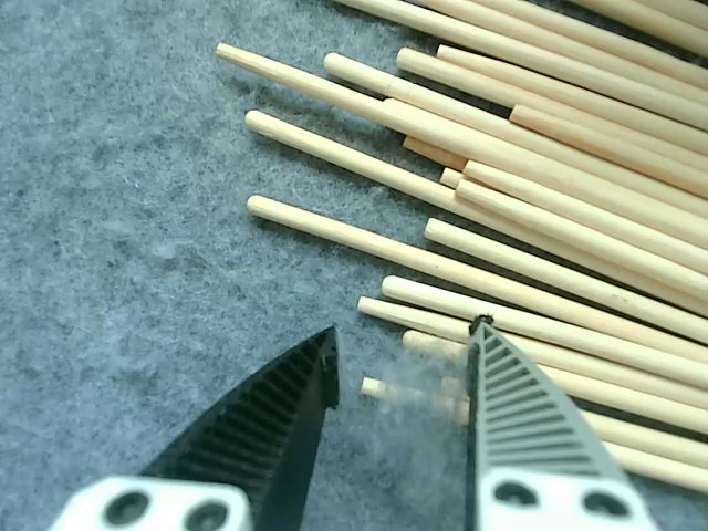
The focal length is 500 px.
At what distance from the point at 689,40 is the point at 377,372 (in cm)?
12.3

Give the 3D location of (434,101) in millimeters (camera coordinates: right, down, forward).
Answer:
(22, -45, 137)

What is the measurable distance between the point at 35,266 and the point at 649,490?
0.18 m

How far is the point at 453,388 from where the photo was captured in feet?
0.41

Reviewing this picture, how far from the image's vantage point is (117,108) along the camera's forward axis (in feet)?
0.49

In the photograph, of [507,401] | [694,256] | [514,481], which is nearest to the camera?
[514,481]

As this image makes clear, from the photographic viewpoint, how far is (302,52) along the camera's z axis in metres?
0.15

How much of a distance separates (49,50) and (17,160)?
3.6cm

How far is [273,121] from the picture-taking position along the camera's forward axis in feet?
0.46

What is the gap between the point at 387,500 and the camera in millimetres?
133

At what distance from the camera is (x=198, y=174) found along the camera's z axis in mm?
146

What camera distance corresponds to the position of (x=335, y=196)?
0.14 metres

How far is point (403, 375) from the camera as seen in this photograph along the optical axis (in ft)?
0.44

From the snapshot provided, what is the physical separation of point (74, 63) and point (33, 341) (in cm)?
8.5

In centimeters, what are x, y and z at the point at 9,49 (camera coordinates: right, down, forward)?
(-10.8, -6.8, 15.7)

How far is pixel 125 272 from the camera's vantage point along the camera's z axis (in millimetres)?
145

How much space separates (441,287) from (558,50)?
0.07 meters

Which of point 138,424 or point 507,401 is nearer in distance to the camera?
point 507,401

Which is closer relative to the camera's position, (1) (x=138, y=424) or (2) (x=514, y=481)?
(2) (x=514, y=481)

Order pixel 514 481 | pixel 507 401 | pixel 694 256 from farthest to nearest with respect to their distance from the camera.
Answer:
pixel 694 256 > pixel 507 401 > pixel 514 481

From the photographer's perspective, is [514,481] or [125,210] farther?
[125,210]

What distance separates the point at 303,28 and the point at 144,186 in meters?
0.07

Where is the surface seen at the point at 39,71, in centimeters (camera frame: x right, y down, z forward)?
(-9.7, -6.0, 15.5)
